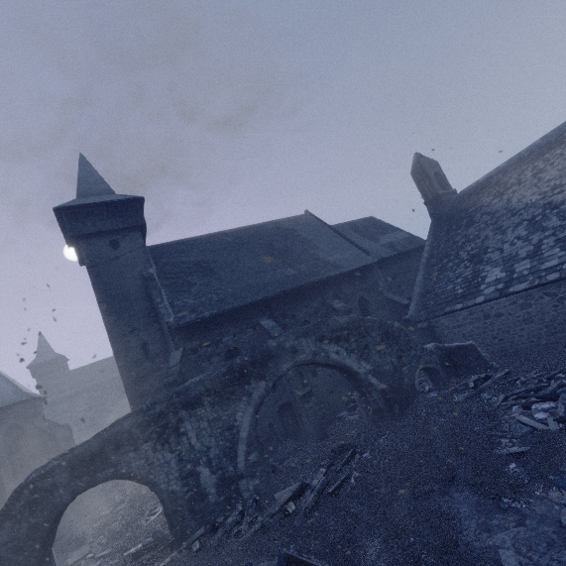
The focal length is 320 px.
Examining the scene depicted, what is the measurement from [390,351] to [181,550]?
961 centimetres

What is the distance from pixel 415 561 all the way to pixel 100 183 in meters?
22.1

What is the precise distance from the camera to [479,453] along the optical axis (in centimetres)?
696

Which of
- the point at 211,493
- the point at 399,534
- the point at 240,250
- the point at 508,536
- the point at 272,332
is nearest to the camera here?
the point at 508,536

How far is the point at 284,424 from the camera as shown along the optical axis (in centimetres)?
1504

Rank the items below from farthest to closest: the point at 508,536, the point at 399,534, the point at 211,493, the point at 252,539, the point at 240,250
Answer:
the point at 240,250, the point at 211,493, the point at 252,539, the point at 399,534, the point at 508,536

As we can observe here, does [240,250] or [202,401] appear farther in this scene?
[240,250]

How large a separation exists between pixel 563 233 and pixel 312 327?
10.6 meters

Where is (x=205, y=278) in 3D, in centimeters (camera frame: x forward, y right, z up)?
(1764, -427, 24)

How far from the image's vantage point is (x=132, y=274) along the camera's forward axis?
17226mm

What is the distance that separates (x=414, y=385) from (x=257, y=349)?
269 inches

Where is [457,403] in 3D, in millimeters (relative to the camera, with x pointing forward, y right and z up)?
(11127, 6227, -4335)

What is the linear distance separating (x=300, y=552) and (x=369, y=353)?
744 cm

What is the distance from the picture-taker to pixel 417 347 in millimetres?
13590

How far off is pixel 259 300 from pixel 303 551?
10.7m

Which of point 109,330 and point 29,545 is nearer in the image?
point 29,545

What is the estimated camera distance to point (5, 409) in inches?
726

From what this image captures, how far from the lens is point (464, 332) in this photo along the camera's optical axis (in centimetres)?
1571

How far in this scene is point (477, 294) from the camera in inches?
583

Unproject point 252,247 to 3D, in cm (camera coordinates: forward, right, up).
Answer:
(2071, -199, 228)

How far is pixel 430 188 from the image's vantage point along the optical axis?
21.3 m

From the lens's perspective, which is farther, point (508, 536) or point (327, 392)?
point (327, 392)

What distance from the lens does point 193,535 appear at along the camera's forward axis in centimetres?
906
